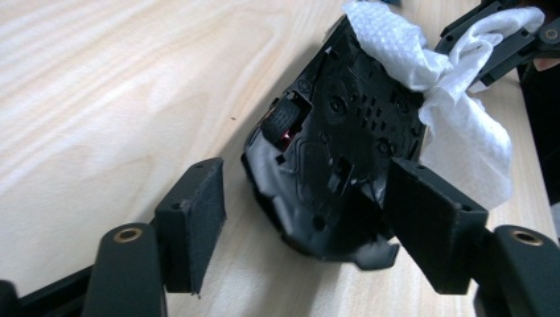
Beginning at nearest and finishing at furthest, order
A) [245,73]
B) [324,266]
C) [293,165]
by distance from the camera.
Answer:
[293,165] → [324,266] → [245,73]

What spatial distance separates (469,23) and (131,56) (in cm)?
17.1

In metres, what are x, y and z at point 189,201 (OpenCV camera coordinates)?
(-0.021, 0.010, 0.067)

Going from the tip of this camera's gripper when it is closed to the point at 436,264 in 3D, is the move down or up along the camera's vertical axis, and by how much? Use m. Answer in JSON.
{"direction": "down", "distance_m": 0.020}

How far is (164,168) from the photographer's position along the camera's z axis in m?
0.113

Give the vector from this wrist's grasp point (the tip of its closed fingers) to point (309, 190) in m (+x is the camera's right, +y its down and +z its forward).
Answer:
(-0.001, 0.003, -0.024)

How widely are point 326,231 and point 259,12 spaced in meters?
0.158

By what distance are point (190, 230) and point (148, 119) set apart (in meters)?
0.074

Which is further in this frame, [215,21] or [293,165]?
[215,21]

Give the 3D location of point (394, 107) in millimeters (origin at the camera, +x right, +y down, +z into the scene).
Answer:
(46, -20, 113)

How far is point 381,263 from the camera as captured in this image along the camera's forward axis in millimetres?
90

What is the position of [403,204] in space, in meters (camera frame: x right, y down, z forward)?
(0.036, 0.013, 0.083)

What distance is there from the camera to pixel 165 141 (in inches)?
4.69

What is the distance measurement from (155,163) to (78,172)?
0.084ft

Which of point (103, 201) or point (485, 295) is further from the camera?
point (103, 201)

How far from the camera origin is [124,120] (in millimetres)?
117

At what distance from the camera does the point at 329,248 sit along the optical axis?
8.5 cm

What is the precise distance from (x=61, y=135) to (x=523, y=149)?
1.008ft

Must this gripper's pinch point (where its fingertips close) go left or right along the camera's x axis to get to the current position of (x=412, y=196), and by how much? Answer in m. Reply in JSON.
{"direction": "right", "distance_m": 0.026}

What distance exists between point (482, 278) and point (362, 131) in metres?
0.055

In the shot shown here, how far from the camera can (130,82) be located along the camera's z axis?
0.127 meters

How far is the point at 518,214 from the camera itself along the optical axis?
0.607 feet

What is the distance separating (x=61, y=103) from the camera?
11.1 cm

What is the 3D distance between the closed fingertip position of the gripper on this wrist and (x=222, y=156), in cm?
3.8

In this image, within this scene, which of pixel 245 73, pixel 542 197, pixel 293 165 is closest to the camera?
pixel 293 165

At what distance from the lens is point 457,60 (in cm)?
12.9

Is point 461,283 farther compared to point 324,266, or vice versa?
point 324,266
